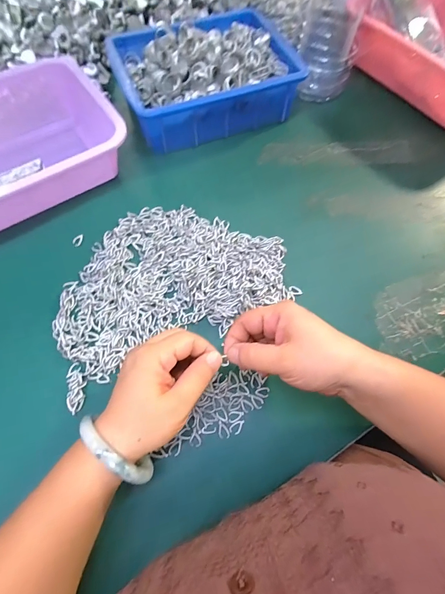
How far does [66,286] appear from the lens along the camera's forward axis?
0.35 m

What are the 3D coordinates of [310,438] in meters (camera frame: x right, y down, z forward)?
(0.089, 0.143, 0.308)

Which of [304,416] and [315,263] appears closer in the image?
[304,416]

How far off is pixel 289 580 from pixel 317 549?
22 mm

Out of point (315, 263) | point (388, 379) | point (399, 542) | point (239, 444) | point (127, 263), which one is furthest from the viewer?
point (315, 263)

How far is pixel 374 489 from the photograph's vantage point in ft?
0.65

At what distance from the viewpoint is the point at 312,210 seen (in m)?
0.41

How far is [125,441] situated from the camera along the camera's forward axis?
0.694ft

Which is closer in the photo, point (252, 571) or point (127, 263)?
point (252, 571)

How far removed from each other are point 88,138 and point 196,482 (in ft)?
1.51

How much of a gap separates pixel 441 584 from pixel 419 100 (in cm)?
58.0

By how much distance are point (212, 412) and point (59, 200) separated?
0.32 meters

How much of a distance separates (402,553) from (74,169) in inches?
17.17

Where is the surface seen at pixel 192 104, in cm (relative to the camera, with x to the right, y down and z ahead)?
(-3.9, -25.0, 39.3)

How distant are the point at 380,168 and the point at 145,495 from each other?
0.50 m

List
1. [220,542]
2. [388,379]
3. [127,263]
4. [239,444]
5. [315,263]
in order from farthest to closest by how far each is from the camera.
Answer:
[315,263], [127,263], [239,444], [388,379], [220,542]

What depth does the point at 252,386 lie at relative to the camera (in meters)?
0.31

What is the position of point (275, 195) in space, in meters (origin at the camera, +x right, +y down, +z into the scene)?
(0.075, -0.142, 0.424)

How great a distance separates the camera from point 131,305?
33.8cm

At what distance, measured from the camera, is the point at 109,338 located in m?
0.32

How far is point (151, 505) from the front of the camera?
0.27 metres

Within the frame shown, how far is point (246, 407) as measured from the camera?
30.3 centimetres

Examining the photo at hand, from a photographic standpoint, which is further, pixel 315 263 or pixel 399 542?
pixel 315 263
